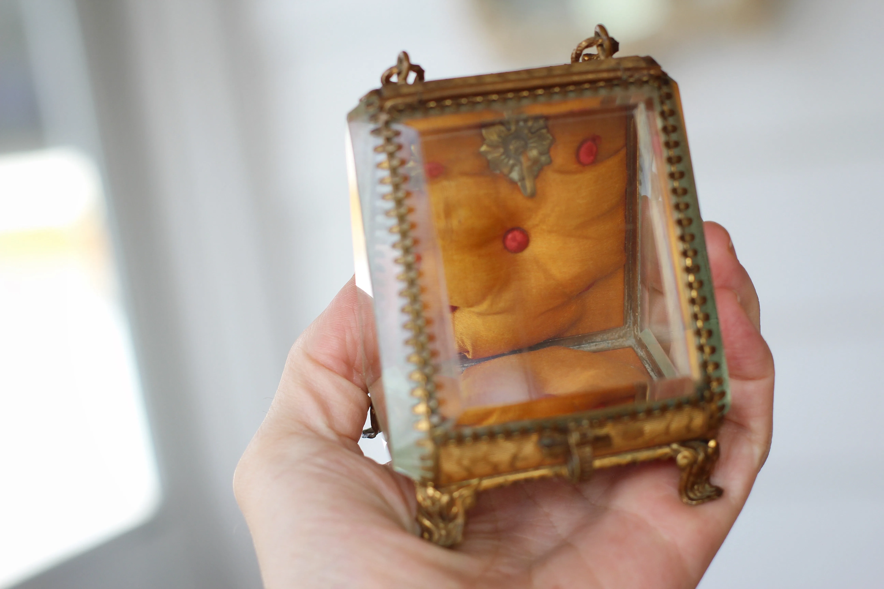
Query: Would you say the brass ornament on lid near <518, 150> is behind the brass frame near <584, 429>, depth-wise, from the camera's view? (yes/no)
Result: yes
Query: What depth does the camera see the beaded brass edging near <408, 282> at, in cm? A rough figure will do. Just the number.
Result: 20
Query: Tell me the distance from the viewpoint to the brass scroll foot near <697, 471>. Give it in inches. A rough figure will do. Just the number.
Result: 8
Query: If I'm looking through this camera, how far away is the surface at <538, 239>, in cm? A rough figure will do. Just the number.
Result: 23
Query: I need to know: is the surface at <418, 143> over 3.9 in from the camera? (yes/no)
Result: yes
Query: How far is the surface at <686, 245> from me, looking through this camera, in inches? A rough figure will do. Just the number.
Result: 8
